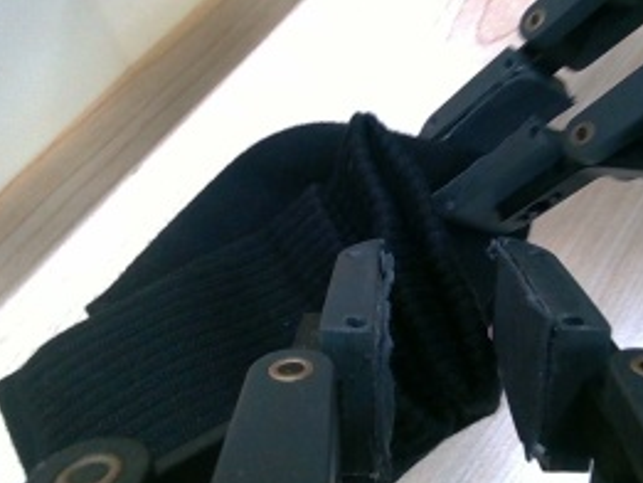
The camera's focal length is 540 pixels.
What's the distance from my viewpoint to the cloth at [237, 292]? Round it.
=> 13 centimeters.
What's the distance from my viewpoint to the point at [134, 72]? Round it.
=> 18 centimeters.
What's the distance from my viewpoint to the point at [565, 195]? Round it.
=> 12 centimeters.
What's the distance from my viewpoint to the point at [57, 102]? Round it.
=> 16 centimeters.
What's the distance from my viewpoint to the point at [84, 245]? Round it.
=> 16 centimeters.
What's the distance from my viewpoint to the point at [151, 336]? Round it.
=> 12 centimeters.
